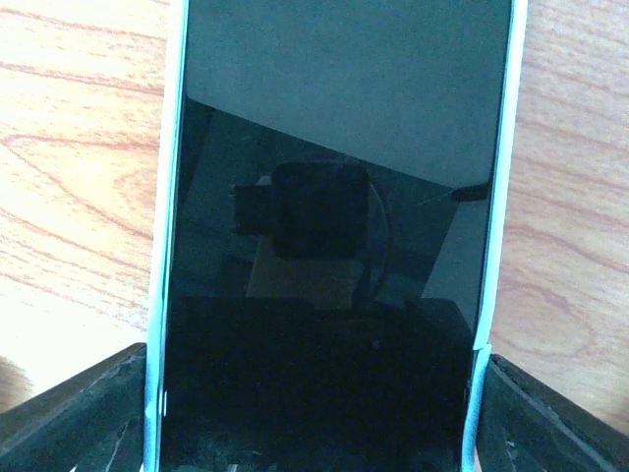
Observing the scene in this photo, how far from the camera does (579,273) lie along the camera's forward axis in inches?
3.79

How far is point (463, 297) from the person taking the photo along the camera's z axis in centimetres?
9.2

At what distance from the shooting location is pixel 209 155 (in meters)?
0.090

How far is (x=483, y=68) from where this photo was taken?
0.295 feet

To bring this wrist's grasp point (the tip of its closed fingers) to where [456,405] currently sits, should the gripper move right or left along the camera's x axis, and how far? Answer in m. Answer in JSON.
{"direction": "right", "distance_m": 0.033}

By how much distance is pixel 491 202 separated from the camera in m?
0.092

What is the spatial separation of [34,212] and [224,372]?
6.1cm

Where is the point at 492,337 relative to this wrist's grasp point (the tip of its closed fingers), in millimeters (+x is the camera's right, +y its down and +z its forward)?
(44, -6, 2)

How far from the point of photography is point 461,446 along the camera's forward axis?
91mm

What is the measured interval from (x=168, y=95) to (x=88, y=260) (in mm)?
45

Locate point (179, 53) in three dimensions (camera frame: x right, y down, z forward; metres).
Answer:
(-0.031, -0.042, 0.089)

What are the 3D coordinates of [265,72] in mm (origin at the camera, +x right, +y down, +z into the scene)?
(-11, -38, 90)

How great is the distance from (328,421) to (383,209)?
0.052 metres

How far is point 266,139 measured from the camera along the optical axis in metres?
0.090

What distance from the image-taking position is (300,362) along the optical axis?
3.58 inches

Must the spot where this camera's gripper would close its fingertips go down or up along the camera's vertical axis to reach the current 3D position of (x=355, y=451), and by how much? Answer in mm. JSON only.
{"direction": "down", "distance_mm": 20}

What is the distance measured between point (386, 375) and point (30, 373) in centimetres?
9.0

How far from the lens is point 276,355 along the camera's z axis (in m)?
0.091

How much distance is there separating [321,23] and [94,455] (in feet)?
0.326

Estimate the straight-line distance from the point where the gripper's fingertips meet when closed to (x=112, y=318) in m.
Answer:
0.054

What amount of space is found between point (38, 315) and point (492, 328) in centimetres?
11.5

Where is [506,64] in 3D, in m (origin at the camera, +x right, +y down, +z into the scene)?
(0.046, -0.040, 0.090)
